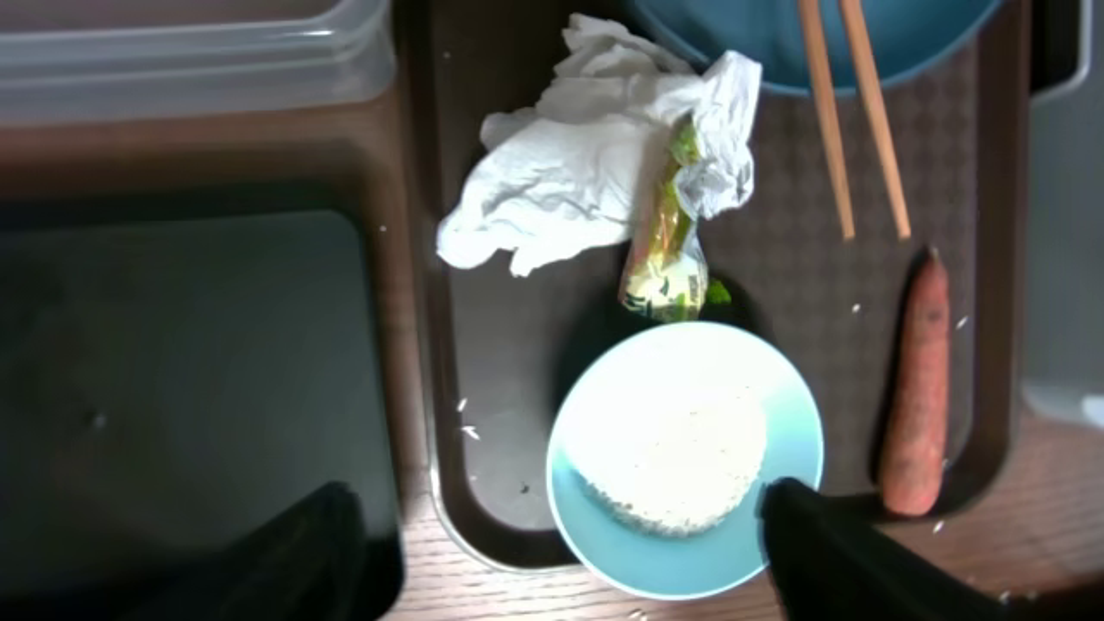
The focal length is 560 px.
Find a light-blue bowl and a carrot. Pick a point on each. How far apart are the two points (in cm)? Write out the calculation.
Light-blue bowl: at (696, 354), depth ≈ 25.3 cm
Carrot: at (909, 473), depth ≈ 27.3 cm
Difference in the image plane ≈ 12.6 cm
Depth difference = 27.3 − 25.3 = 2.0 cm
Distance = √(difference in the image plane² + depth difference²) = √(12.6² + 2.0²) = 12.8 cm
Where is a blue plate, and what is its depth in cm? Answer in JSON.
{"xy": [922, 28], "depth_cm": 24.0}
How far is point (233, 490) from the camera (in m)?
0.255
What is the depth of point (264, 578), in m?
0.066
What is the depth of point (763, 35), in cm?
26.4
